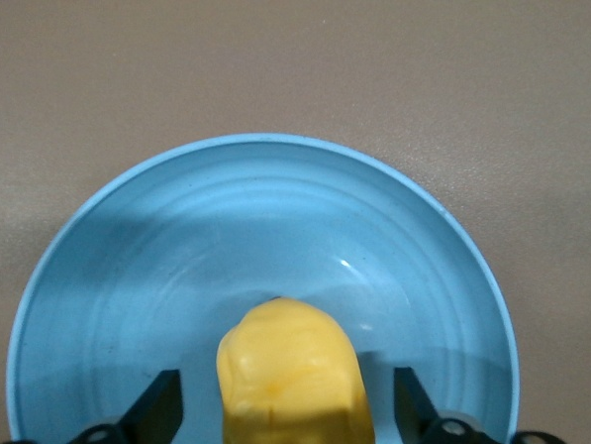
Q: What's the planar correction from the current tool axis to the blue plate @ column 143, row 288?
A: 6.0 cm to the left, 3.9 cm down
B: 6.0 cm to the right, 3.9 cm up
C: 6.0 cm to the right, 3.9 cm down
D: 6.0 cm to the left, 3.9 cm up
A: D
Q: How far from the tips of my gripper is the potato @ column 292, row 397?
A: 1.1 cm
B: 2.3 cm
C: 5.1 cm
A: C
